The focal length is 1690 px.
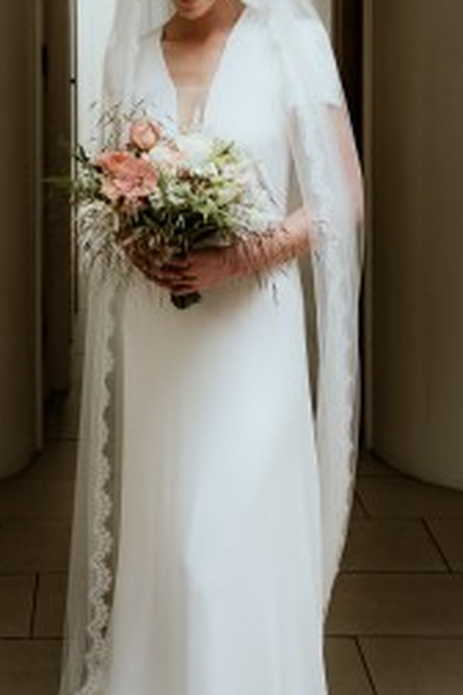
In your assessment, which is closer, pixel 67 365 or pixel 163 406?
pixel 163 406

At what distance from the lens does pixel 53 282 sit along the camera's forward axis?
8430 mm

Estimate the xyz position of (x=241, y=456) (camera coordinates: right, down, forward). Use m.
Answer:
(0.02, 0.23, 3.65)

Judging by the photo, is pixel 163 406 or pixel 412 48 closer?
pixel 163 406

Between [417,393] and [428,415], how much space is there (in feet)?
0.33

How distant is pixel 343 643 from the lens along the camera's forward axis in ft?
16.8

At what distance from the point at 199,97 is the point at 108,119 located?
0.69 feet

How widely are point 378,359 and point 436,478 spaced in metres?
0.60

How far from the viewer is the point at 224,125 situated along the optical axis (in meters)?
3.68

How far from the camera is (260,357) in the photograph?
369cm

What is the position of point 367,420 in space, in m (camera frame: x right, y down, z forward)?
(0.58, 0.31, 7.26)

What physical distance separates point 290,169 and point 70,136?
4841 millimetres

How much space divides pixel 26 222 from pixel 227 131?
10.7 feet

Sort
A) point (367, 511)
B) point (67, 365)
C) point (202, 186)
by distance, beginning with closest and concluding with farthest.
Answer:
point (202, 186), point (367, 511), point (67, 365)

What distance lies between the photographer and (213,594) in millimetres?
3607

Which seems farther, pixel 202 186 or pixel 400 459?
pixel 400 459

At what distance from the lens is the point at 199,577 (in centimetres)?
360

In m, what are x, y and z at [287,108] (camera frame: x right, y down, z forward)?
(0.13, -0.53, 3.72)

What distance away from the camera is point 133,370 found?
3.80 m

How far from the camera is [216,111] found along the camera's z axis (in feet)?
12.1

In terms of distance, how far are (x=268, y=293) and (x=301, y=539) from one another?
0.54m

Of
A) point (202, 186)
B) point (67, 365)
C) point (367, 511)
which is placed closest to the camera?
point (202, 186)

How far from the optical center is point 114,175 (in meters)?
3.45
